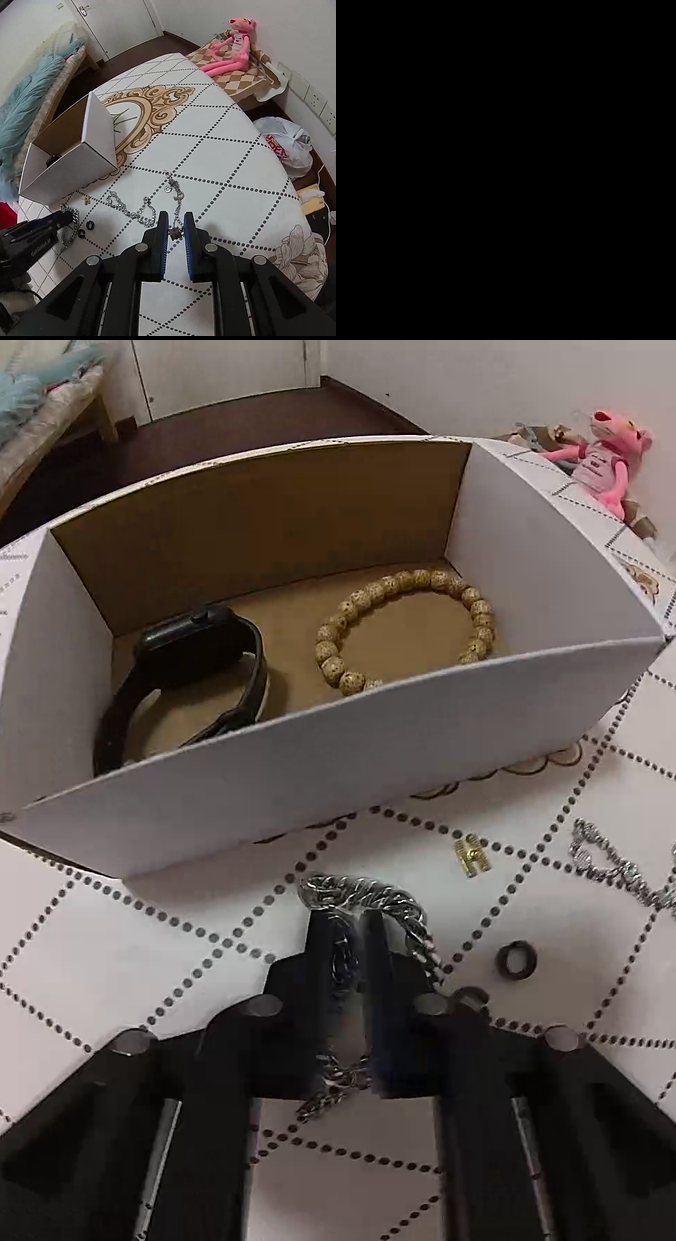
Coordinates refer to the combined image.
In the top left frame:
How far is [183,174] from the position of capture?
17.9cm

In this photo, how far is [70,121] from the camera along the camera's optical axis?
0.241m

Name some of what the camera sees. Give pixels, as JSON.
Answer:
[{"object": "thin necklace", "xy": [177, 191]}]

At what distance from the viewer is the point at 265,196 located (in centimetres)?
13.9

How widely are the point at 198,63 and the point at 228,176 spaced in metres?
0.718

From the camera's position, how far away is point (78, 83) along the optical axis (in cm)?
176.0

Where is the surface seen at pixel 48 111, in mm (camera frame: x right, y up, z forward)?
(-654, 316, 644)

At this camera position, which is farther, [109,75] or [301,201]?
[109,75]

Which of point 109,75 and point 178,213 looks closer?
point 178,213

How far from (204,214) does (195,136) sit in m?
0.097

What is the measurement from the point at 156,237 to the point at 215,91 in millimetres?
230

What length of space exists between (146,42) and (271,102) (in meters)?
2.039

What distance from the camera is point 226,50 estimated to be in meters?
0.612

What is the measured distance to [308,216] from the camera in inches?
14.53

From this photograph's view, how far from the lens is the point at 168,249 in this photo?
147 millimetres

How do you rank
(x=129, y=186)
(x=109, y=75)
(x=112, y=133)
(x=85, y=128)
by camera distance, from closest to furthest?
(x=85, y=128) < (x=129, y=186) < (x=112, y=133) < (x=109, y=75)

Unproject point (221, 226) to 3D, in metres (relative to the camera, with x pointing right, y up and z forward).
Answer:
(0.051, -0.057, 0.141)

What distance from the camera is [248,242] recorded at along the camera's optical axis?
126 mm
